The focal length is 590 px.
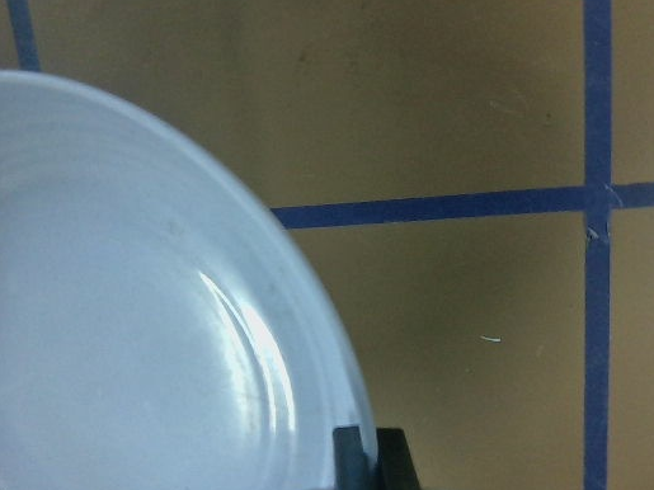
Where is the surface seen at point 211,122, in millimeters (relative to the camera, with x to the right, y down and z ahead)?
(-50, -53, 257)

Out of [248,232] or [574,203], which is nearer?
[248,232]

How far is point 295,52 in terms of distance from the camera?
0.244 meters

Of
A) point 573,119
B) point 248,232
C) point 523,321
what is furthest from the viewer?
point 523,321

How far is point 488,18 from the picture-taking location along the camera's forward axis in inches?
9.02

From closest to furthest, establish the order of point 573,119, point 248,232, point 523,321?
point 248,232, point 573,119, point 523,321

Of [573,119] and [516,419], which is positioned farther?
[516,419]

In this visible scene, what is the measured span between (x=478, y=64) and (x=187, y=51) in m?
0.121

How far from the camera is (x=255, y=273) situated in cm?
16.7

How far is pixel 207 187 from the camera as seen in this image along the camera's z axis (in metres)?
0.157

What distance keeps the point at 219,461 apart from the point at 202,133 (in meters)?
0.138

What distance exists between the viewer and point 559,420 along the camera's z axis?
0.259 meters

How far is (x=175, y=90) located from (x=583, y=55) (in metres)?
0.166

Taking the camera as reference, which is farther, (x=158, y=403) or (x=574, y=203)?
(x=574, y=203)

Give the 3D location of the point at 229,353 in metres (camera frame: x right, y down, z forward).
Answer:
(-0.030, 0.034, 0.182)

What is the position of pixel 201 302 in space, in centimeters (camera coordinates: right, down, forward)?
(-3.8, 1.8, 17.9)

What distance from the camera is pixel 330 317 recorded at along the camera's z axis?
0.163 m

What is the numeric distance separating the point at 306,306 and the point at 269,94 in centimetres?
11.9

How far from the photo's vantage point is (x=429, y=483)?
27.6cm

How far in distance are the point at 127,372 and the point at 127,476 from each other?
37 mm

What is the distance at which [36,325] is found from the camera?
198 millimetres

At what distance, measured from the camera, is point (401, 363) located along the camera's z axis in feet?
0.871

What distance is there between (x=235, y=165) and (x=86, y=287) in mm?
93
